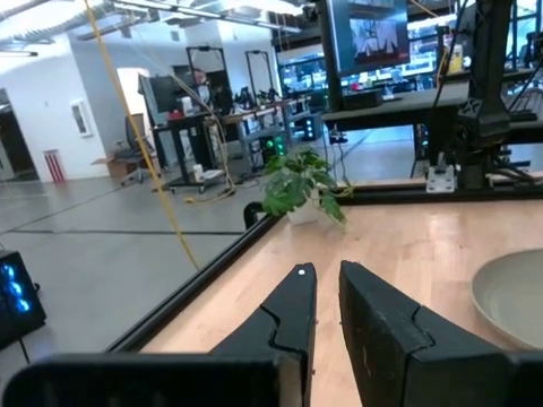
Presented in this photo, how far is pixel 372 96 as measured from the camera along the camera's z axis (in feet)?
4.04

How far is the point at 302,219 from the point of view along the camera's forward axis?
0.68 metres

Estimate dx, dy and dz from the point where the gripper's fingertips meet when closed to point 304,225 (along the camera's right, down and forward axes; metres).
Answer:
(0.048, 0.022, 0.587)

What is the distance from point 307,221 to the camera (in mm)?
686

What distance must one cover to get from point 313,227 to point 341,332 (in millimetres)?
312

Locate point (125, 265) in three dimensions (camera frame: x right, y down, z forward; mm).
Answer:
(-999, 422, 2542)

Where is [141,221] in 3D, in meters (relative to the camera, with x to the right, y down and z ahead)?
(-1.209, 0.164, 3.482)

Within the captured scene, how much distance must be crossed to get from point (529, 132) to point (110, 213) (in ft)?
12.71

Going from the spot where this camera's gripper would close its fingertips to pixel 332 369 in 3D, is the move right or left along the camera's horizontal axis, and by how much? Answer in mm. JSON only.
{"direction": "right", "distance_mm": 41}

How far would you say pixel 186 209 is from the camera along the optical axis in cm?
358.3

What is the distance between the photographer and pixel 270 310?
0.07 m

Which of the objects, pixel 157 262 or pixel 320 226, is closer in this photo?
pixel 320 226

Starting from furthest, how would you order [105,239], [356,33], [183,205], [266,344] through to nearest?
[183,205]
[105,239]
[356,33]
[266,344]

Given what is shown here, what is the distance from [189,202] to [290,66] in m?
2.22

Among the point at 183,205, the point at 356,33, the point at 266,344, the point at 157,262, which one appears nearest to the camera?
the point at 266,344

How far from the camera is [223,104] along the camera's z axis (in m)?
4.20

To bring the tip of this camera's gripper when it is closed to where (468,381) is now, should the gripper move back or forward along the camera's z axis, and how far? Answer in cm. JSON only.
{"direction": "back", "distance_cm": 6.8}

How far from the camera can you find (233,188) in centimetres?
394.5

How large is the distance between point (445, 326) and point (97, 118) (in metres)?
5.81

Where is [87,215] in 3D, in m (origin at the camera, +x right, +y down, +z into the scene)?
(-1.987, 0.129, 4.045)

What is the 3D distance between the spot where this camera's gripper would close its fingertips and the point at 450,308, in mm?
340

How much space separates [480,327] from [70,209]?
4.74 m

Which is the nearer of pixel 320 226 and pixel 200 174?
pixel 320 226

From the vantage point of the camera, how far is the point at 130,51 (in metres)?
4.89

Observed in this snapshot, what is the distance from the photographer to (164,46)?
194.10 inches

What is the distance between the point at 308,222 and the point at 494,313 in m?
0.38

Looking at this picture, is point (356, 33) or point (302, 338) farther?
point (356, 33)
